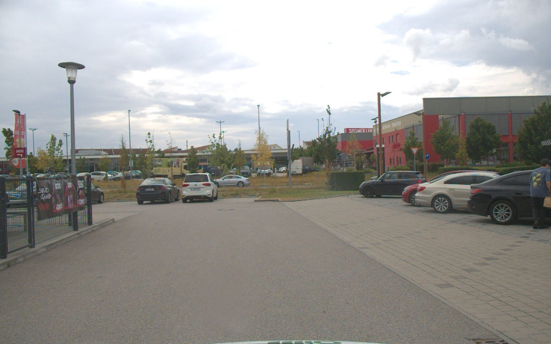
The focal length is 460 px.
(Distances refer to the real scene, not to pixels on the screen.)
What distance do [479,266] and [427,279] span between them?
1.23m

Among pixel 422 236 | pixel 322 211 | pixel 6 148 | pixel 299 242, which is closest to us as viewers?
pixel 299 242

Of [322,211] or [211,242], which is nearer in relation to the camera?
[211,242]

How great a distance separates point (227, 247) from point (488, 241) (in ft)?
18.0

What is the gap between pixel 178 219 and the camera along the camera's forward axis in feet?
48.8

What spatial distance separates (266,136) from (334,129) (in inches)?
1169

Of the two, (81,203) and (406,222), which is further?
(406,222)

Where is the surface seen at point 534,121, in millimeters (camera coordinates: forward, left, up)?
(36776, -20228, 3592)

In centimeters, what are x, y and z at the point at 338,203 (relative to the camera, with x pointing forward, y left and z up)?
(2189, -278, -154)

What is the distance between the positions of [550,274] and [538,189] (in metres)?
5.66

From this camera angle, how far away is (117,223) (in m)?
13.7

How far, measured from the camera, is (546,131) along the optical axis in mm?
35548

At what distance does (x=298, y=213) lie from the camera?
56.2 feet

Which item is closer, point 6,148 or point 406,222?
point 406,222

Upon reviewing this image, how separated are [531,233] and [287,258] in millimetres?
6225

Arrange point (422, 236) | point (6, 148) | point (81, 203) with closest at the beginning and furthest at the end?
point (422, 236)
point (81, 203)
point (6, 148)

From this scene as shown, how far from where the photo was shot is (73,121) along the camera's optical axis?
1206cm

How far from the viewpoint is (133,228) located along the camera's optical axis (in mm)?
12295

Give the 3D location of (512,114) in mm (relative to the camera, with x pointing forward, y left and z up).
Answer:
(76053, -38143, 8540)

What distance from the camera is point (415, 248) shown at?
30.2 feet

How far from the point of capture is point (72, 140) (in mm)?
11971

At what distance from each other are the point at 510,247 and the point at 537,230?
2735mm

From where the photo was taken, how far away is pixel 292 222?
14.1 meters
